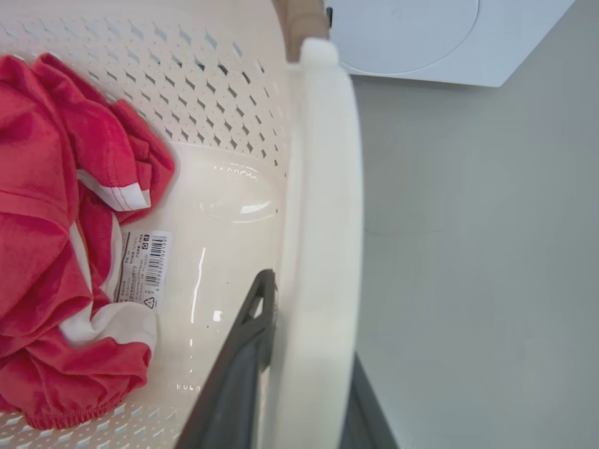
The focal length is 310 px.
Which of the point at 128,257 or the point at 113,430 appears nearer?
the point at 113,430

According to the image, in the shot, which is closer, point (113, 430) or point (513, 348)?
point (113, 430)

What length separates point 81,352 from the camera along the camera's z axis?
5.87 inches

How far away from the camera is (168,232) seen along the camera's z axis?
19.8 cm

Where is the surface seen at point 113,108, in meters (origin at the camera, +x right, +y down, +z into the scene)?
(-0.106, -0.066, 0.165)

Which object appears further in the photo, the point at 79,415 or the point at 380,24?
the point at 380,24

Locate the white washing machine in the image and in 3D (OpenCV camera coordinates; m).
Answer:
(412, 37), at (0.074, -0.123, 0.200)

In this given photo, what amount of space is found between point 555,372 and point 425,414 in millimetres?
80

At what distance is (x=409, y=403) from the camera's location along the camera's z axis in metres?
0.188

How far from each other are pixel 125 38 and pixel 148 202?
0.094 meters

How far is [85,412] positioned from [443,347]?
205mm

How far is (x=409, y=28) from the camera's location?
0.197m

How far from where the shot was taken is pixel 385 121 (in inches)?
8.24

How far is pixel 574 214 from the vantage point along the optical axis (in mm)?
190

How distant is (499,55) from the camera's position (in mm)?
199

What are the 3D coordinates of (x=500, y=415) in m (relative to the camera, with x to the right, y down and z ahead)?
(0.119, 0.113, 0.182)

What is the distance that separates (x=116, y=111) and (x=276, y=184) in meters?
0.102

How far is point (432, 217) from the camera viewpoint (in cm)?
20.0
